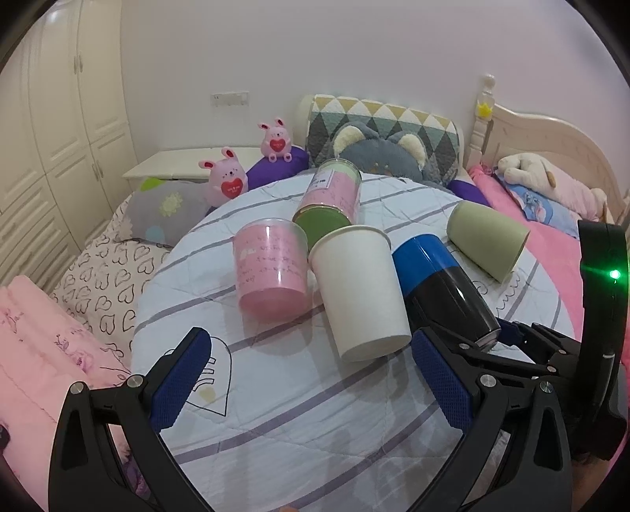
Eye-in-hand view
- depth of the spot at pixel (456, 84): 755 mm.
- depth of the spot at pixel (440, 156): 852 mm.
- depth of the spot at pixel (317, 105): 914 mm.
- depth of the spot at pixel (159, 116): 1215 mm.
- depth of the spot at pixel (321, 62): 871 mm.
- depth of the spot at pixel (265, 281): 173 mm.
